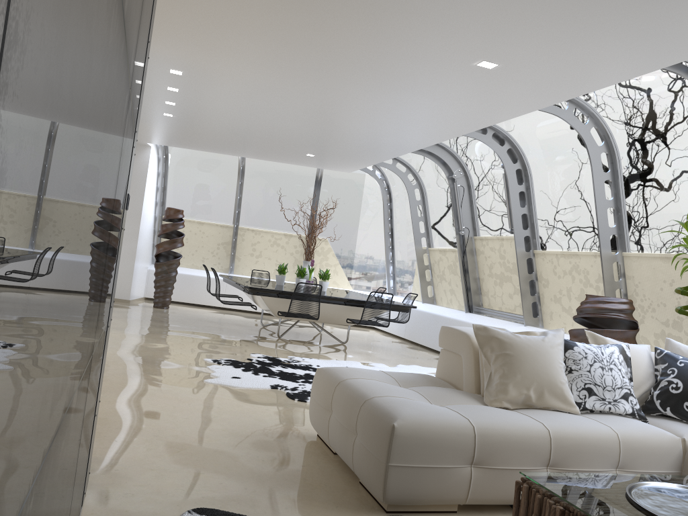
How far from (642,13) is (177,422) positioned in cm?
386

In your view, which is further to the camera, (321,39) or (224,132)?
(224,132)

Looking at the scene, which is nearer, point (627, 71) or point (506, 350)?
point (506, 350)

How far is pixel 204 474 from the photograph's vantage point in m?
3.09

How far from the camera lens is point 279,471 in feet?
10.8

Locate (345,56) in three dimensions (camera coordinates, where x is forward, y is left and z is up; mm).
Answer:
(4948, -8, 1671)

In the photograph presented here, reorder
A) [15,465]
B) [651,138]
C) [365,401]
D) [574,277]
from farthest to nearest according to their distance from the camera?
[574,277]
[651,138]
[365,401]
[15,465]

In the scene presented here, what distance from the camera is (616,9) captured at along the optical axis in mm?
3545

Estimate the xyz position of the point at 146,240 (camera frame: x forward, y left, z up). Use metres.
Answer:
(11.47, 3.81, 0.34)

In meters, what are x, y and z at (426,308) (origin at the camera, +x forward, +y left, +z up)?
(10.29, -1.42, -0.88)

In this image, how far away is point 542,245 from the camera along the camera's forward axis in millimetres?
7804

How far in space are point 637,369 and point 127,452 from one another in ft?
10.6

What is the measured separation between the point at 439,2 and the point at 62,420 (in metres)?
3.46

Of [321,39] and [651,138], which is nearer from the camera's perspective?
[321,39]

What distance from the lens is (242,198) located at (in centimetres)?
1213

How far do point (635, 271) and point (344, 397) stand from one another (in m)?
4.20

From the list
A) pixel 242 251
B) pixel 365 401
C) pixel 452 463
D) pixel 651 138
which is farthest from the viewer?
pixel 242 251

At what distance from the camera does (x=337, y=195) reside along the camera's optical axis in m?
12.2

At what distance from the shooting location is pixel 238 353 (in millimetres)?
7045

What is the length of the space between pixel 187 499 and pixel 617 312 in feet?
13.9

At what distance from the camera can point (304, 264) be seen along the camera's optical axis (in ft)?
31.5

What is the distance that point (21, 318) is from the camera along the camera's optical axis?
55 cm

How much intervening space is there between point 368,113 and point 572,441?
4.40 meters
